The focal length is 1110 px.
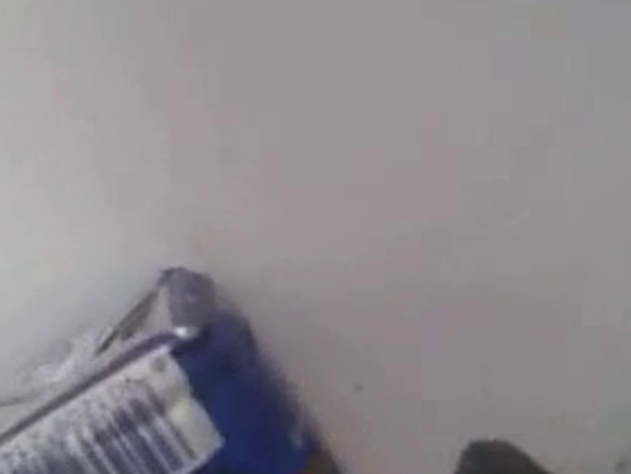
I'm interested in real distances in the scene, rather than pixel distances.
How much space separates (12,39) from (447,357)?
86 mm

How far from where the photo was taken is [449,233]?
184 mm

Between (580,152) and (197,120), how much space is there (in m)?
0.062

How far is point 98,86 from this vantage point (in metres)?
0.170

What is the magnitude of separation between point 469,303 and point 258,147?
0.043 m

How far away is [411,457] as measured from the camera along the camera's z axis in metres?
0.183

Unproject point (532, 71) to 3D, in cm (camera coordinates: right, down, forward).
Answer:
(3.5, -2.6, 18.5)

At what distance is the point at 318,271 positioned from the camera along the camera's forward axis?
0.180 metres

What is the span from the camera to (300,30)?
0.177 metres

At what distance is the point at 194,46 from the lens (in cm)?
17.4

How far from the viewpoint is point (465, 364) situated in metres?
0.185

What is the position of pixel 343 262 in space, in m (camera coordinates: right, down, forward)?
(0.005, 0.005, 0.181)

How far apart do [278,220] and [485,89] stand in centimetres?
3.9

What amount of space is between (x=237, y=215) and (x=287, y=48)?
0.027 metres

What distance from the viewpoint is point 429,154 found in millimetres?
183

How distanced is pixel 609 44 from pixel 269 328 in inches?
2.80

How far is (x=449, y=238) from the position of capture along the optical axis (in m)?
0.184

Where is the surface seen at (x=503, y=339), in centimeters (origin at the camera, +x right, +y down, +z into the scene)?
(3.1, 1.7, 18.7)
